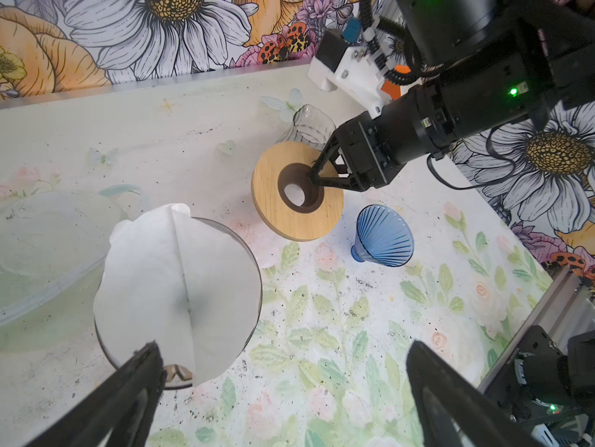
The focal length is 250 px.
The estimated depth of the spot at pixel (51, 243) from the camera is 31.4 cm.
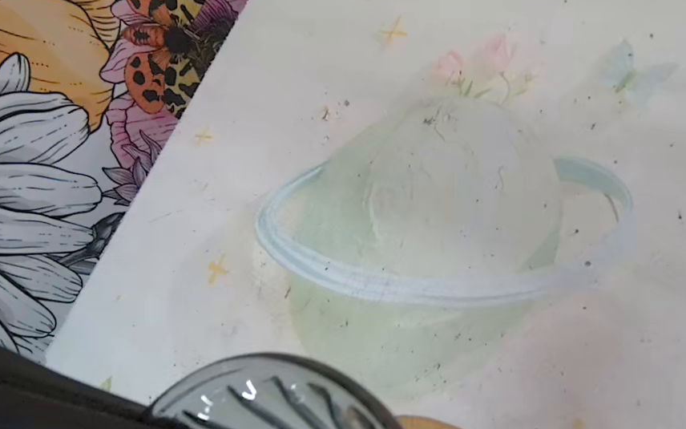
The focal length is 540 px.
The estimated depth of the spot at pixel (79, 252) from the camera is 60.0 cm.
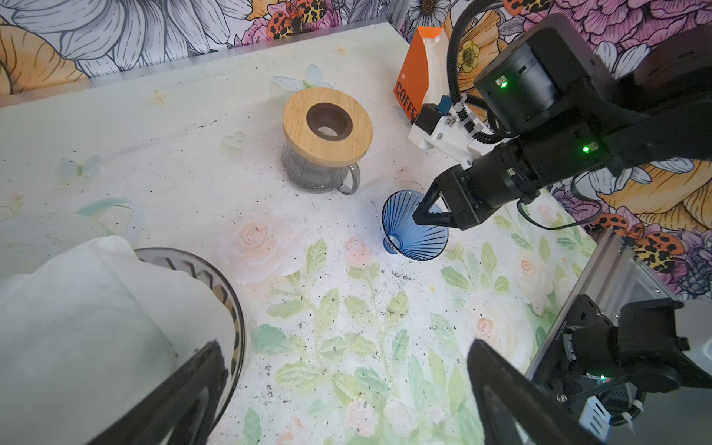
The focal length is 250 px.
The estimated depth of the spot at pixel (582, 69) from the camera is 18.3 cm.
